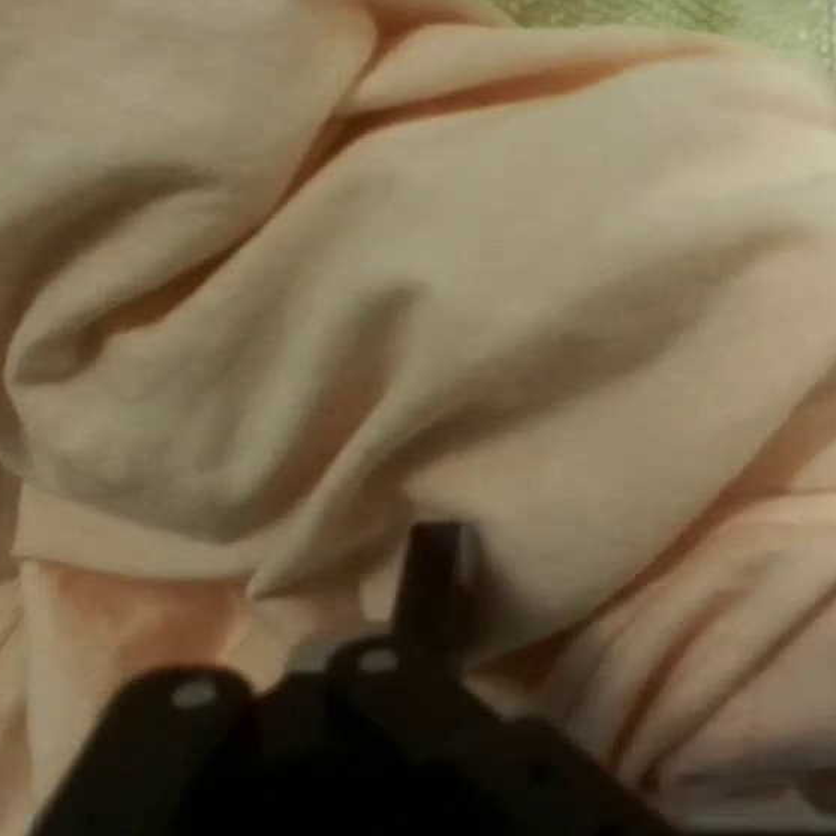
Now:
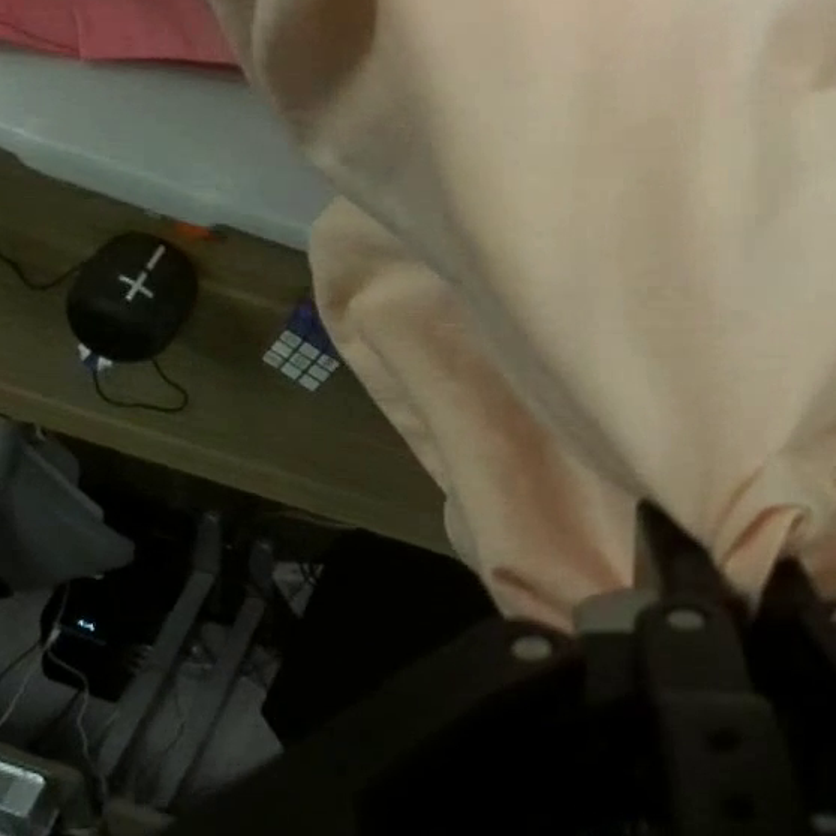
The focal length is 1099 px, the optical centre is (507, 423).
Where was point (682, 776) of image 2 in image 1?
on the gripper
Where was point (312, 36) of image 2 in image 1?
moved
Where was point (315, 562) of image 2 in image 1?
out of view
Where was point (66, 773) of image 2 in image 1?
out of view
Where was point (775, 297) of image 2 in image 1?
out of view
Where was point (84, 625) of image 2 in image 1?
out of view
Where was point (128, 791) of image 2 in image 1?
out of view
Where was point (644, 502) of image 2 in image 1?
moved
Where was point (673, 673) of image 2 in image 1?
on the gripper
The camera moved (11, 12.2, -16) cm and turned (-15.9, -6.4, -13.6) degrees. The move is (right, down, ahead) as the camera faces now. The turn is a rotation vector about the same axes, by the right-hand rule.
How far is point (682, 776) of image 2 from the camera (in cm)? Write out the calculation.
Match in image 1: it moves with the camera, so can't triangulate
Depth by eye ≈ 9.2 cm
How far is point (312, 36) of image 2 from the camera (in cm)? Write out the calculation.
Match in image 1: it moved, so can't triangulate
Depth by eye ≈ 15.4 cm
